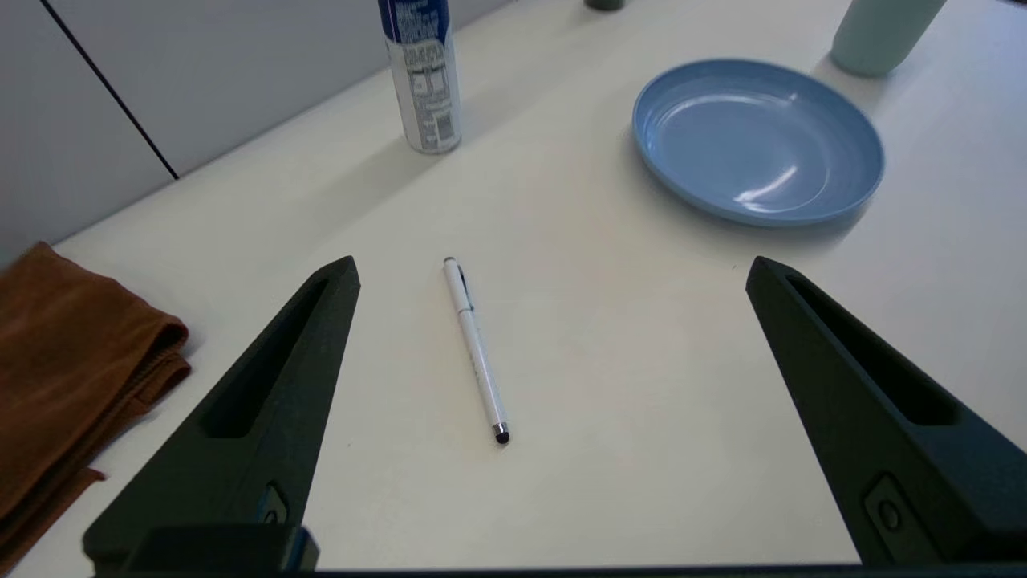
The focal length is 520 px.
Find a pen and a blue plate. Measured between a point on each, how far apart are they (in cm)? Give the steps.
Pen: pixel (454, 274), depth ≈ 36.8 cm
Blue plate: pixel (757, 143), depth ≈ 44.5 cm
Offset in the image plane ≈ 27.7 cm
Depth offset = 44.5 - 36.8 = 7.7 cm
Distance = √(offset in the image plane² + depth offset²) = √(27.7² + 7.7²) = 28.8 cm
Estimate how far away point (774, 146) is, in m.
0.444
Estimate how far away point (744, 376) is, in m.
0.332
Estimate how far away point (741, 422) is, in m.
0.316
